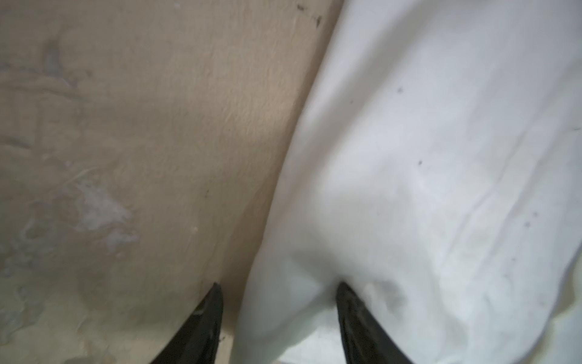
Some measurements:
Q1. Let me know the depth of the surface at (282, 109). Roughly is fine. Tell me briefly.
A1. The surface at (282, 109) sits 8 cm from the camera.

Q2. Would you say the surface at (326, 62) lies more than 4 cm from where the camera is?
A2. yes

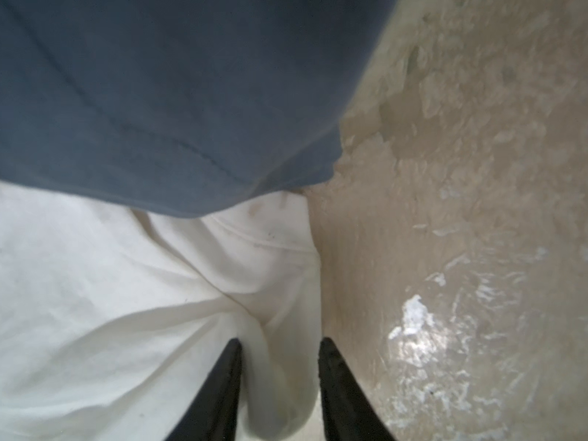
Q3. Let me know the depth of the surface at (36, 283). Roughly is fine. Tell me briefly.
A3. The surface at (36, 283) sits 11 cm from the camera.

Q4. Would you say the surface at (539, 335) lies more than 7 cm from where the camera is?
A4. yes

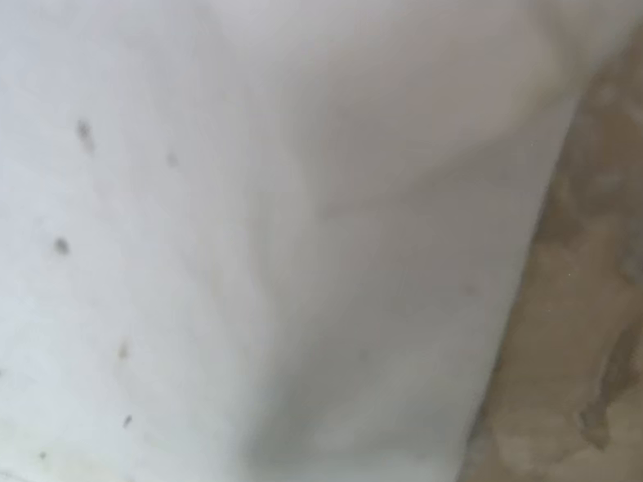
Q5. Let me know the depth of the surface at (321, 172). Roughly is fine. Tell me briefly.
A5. The surface at (321, 172) sits 8 cm from the camera.

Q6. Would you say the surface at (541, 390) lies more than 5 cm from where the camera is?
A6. yes

